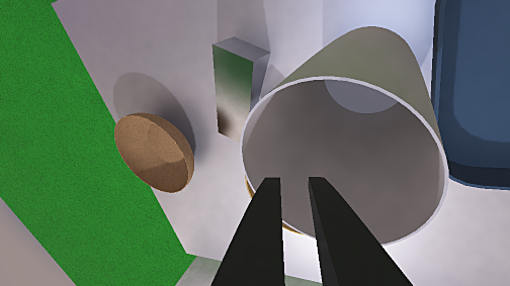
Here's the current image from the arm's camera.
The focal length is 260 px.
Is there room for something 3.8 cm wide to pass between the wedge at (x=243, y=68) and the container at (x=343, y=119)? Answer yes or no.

Yes

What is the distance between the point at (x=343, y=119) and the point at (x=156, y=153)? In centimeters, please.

42.1 cm

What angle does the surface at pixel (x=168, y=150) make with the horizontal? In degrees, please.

0 deg

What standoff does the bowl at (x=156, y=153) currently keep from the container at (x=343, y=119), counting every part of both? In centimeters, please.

26.2 cm

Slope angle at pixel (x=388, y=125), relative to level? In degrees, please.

87 deg

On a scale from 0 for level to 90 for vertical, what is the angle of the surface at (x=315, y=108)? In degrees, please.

88 deg

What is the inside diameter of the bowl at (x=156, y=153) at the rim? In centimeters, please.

17.1 cm

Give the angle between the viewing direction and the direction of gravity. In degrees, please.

42 deg

